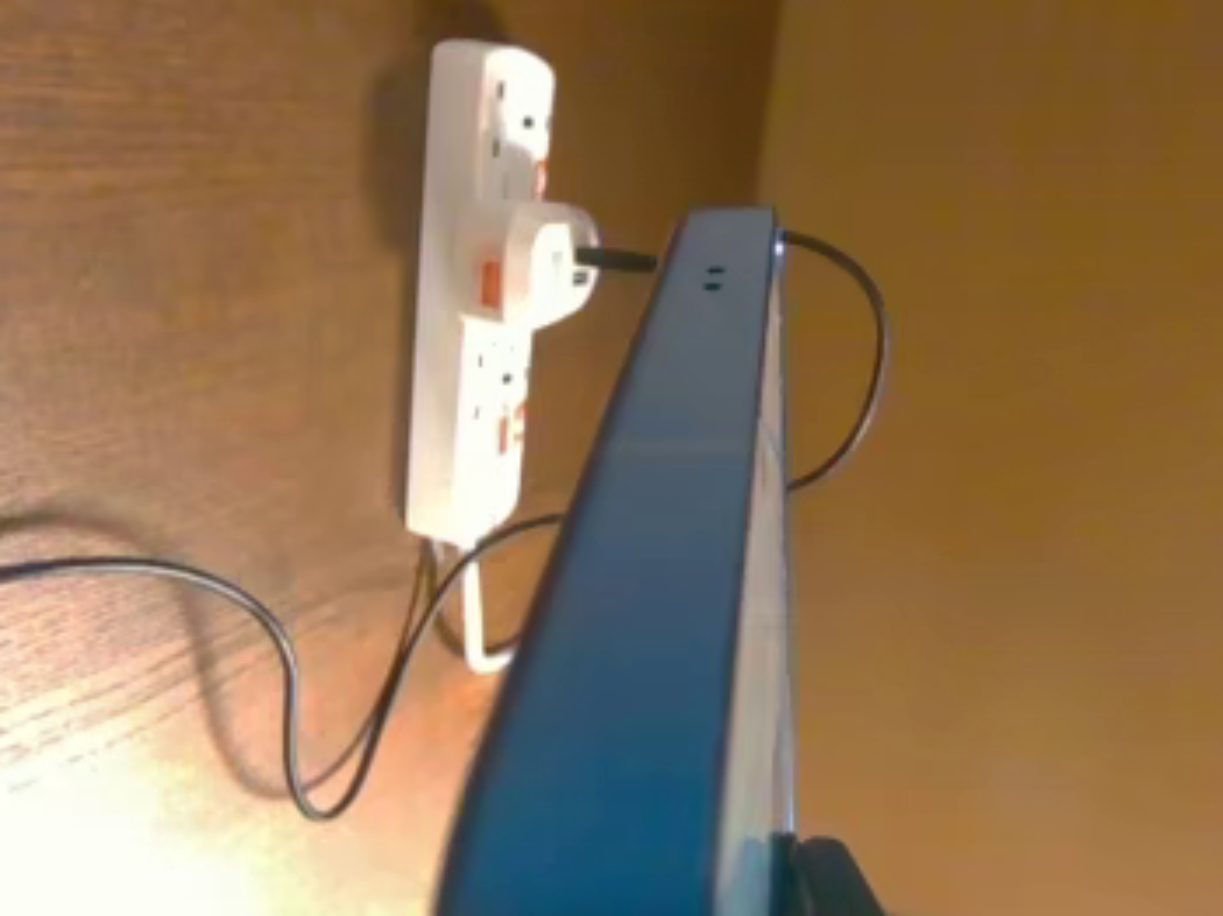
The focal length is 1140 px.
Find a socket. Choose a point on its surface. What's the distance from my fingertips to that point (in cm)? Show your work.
Where the fingertips would meet: pixel (735, 897), depth ≈ 9.5 cm
Socket: pixel (483, 319), depth ≈ 44.6 cm
Ahead = object depth - fingertip depth = 44.6 - 9.5 = 35.1 cm
Right of the fingertips ≈ -10.2 cm
Down from the fingertips ≈ -10.3 cm
Distance = √(ahead² + right² + down²) = √(35.1² + (-10.2)² + (-10.3)²) = 38.0 cm
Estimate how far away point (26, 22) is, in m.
0.284
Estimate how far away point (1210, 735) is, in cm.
79.1
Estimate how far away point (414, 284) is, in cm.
46.0
